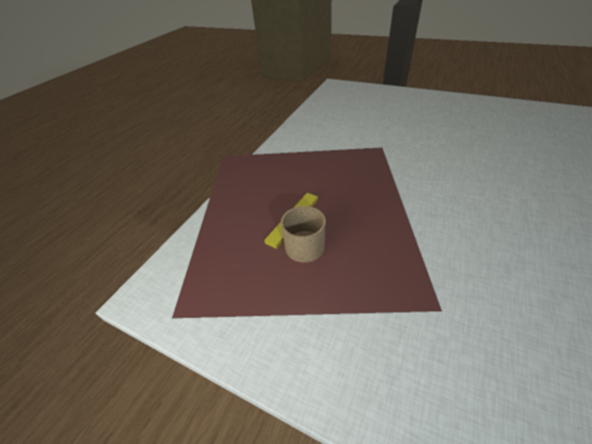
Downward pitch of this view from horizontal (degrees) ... 45 degrees
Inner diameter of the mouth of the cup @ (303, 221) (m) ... 0.071 m
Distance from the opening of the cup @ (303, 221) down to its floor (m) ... 0.064 m
